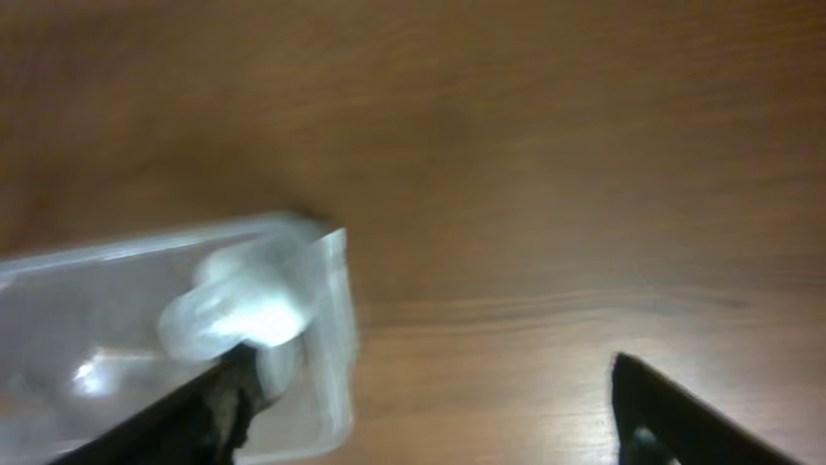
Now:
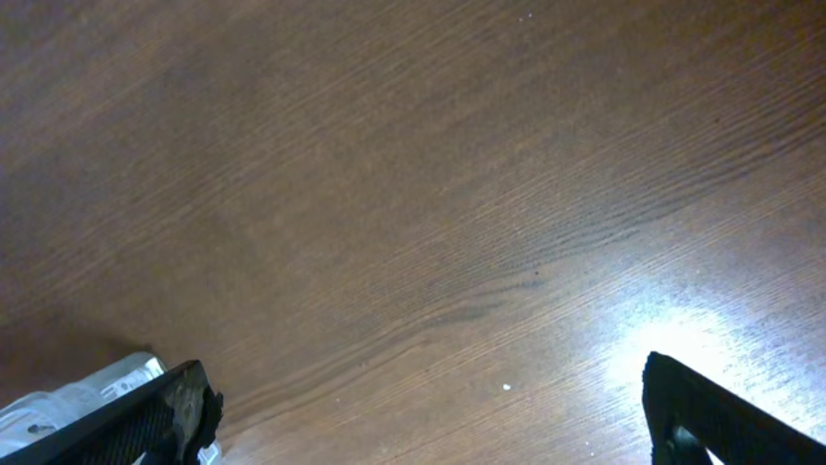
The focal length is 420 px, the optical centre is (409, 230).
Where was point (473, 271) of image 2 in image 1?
[685, 270]
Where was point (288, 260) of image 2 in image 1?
[513, 187]
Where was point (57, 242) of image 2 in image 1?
[278, 72]
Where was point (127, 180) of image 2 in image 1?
[383, 38]
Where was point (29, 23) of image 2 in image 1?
out of view
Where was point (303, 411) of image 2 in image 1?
[456, 341]
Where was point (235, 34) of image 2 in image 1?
out of view
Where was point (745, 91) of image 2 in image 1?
out of view
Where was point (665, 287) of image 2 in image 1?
out of view
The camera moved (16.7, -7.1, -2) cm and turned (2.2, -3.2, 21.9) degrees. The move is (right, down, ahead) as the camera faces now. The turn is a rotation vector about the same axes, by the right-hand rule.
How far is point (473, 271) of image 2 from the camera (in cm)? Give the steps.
In image 1: (685, 270)
Lens distortion: small
With the camera's turn undone = (685, 270) rotated by (-2.2, 3.2, -21.9) degrees = (717, 173)
Shift in x = 717 - 473 = 244 px
Pixels from centre = 717 - 409 = 308 px
Depth = (focal length * move right - pixels from centre * move ahead) / shift = (420 * 16.7 - 308 * (-2)) / 244 = (7014 - (-616)) / 244 = 7630 / 244 = 31.3 cm
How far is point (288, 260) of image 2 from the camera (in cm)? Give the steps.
In image 1: (513, 187)
Lens distortion: small
With the camera's turn undone = (513, 187) rotated by (-2.2, 3.2, -21.9) degrees = (516, 162)
Shift in x = 516 - 288 = 228 px
Pixels from centre = 516 - 409 = 107 px
Depth = (focal length * move right - pixels from centre * move ahead) / shift = (420 * 16.7 - 107 * (-2)) / 228 = (7014 - (-214)) / 228 = 7228 / 228 = 31.7 cm
